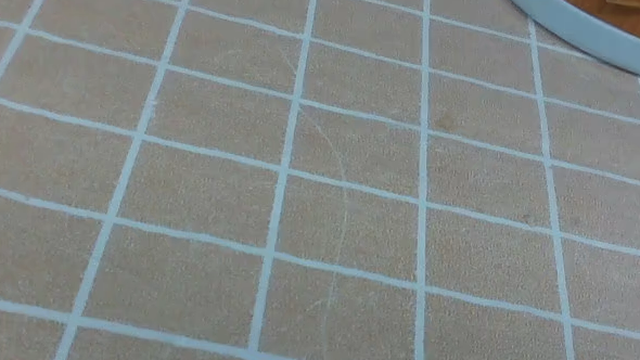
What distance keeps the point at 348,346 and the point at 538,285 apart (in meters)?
0.079

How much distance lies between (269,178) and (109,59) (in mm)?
80

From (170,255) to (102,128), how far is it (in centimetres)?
6.2

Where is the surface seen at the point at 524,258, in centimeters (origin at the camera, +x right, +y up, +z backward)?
(7.1, -2.7, -33.9)

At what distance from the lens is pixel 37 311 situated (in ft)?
0.885

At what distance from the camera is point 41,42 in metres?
0.364

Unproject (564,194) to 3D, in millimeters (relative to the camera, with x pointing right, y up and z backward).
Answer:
(94, -6, -374)

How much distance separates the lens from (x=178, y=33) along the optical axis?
39.1cm

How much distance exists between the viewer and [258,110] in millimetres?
366

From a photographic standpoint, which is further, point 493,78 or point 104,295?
point 493,78

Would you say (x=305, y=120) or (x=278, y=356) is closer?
(x=278, y=356)

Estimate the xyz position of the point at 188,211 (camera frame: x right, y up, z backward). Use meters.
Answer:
(-0.042, -0.010, -0.315)

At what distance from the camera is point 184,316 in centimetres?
28.1

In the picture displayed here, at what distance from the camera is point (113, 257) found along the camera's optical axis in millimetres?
292

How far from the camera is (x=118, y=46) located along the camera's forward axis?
37.5 cm

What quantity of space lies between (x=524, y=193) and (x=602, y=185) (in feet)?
0.128

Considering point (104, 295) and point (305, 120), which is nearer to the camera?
point (104, 295)

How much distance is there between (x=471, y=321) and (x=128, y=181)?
4.69 inches

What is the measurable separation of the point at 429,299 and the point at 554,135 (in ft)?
0.408

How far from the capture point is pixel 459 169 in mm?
369

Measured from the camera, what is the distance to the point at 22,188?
30.5 cm
